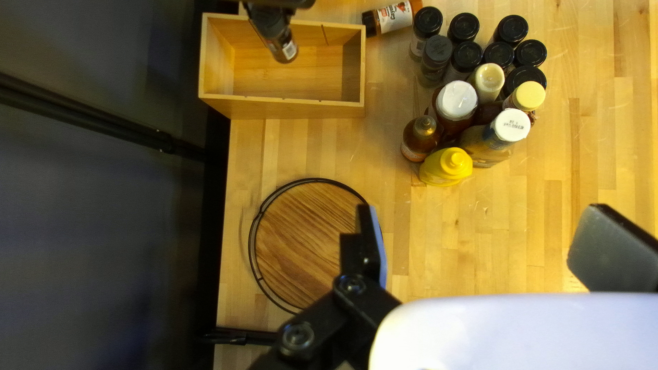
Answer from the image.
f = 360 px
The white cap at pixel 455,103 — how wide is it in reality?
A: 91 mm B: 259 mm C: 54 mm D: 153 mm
C: 54 mm
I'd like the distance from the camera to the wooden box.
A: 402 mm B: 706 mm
B: 706 mm
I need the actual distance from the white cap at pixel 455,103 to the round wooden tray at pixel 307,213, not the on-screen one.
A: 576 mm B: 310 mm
B: 310 mm
